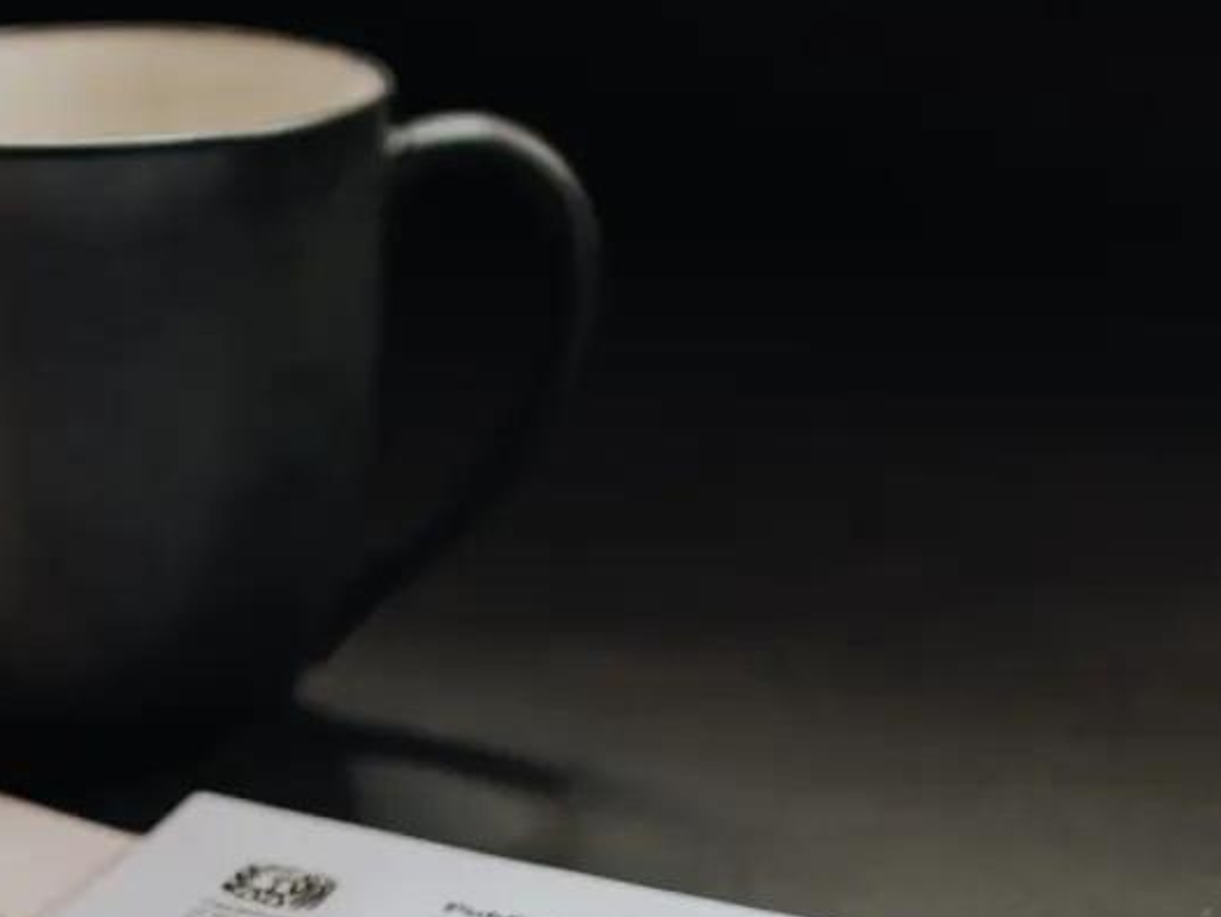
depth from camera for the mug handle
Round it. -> Roughly 0.65m.
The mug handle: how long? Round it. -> Roughly 0.08m.
